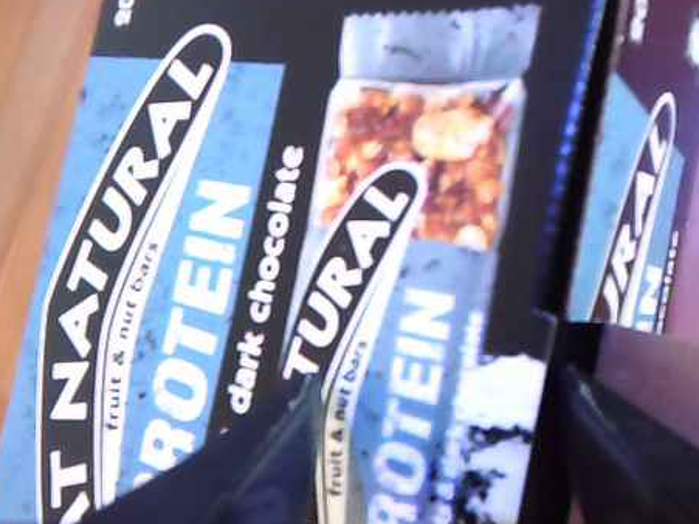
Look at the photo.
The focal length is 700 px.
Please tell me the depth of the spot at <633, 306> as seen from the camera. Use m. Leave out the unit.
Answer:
0.149
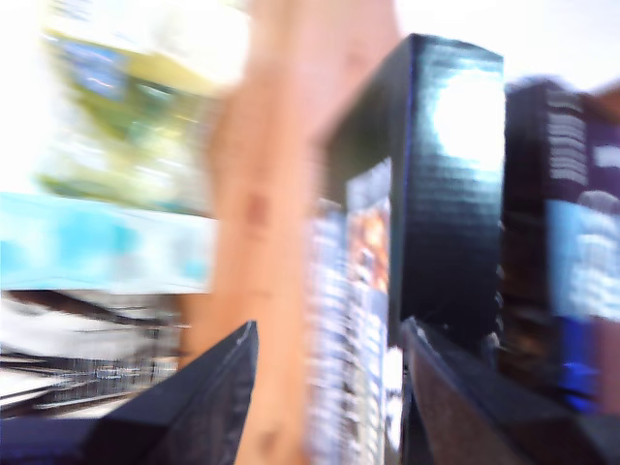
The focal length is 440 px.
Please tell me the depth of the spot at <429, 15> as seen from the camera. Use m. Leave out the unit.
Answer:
0.357
